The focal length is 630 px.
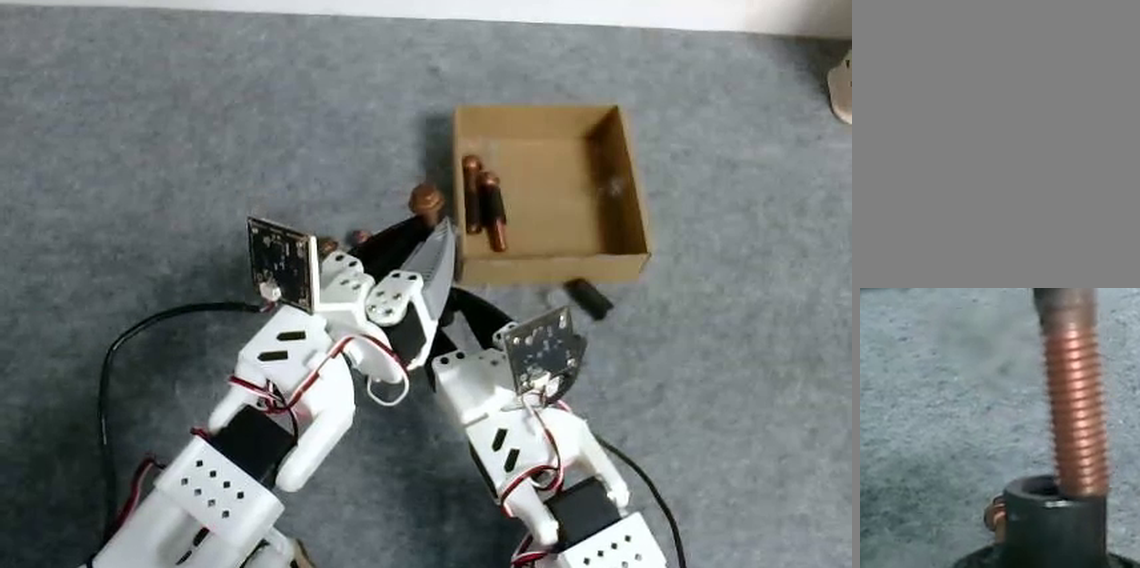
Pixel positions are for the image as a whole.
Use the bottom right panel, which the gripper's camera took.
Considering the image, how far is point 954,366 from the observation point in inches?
15.79

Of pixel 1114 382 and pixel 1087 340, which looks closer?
pixel 1087 340

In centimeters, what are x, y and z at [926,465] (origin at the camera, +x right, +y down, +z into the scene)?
(-3.7, 1.9, 32.4)

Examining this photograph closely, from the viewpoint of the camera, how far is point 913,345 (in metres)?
0.427

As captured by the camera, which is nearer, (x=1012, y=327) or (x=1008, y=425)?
(x=1008, y=425)

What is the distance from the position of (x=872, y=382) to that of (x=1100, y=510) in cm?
30.4

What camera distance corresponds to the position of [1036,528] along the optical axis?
0.106 meters

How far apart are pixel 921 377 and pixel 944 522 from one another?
12.9 cm

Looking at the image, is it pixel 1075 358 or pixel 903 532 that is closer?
pixel 1075 358

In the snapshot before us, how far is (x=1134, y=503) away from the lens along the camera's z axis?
0.285 m

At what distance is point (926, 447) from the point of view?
336 mm

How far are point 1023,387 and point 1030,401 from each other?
0.015 meters

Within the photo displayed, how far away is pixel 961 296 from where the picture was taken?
18.99 inches

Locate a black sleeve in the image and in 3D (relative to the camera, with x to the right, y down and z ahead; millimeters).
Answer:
(1047, 518), at (8, 15, 105)

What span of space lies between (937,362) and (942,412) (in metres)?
0.057

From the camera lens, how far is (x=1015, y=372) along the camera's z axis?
39.0cm

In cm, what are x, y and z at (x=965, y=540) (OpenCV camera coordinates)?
(-1.5, 4.9, 27.9)

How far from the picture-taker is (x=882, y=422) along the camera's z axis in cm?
35.8
